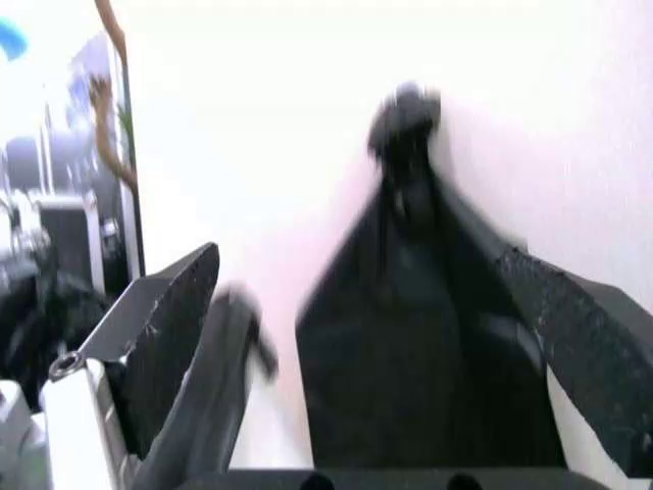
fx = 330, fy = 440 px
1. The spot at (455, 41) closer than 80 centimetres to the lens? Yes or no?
yes
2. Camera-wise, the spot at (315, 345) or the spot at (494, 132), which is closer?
spot at (494, 132)
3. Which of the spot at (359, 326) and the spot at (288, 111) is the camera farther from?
spot at (288, 111)
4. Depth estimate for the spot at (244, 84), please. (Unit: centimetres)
55.2
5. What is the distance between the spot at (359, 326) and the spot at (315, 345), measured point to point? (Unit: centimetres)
5.5
